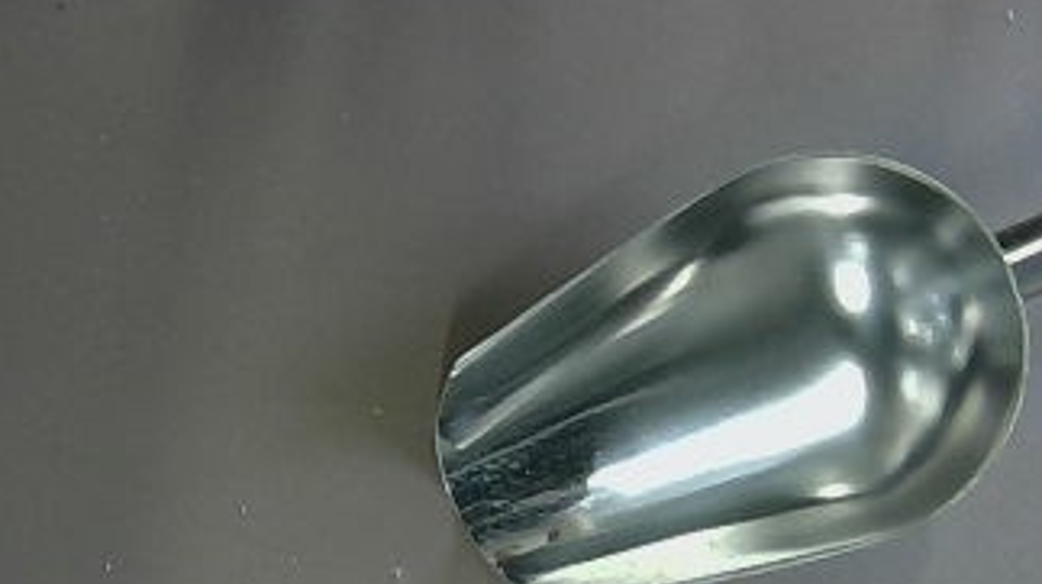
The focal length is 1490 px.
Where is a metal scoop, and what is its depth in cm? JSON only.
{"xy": [779, 375], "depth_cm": 37.8}
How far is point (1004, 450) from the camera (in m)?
0.411
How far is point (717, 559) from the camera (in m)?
0.388
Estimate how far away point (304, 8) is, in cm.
39.0
